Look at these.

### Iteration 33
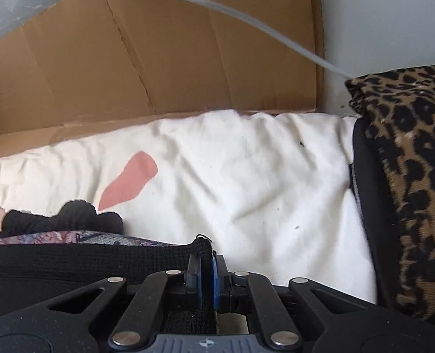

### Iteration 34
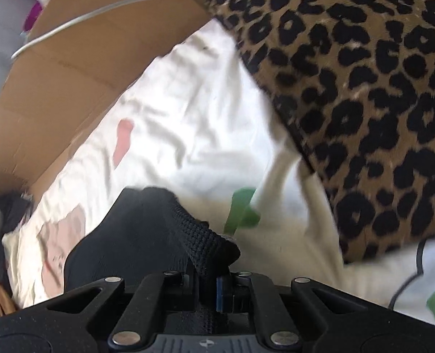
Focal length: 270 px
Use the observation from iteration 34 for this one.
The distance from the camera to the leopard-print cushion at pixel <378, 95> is 14 cm.
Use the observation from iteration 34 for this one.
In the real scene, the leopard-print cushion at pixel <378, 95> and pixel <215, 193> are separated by 16 cm, point to point.
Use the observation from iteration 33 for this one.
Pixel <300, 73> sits 28 cm from the camera.
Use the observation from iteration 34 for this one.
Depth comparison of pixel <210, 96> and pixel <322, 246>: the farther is pixel <210, 96>.
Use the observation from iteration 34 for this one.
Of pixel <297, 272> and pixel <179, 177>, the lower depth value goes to pixel <297, 272>.
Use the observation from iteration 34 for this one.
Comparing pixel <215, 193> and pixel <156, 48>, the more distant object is pixel <156, 48>.
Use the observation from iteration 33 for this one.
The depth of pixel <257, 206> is 21 cm.
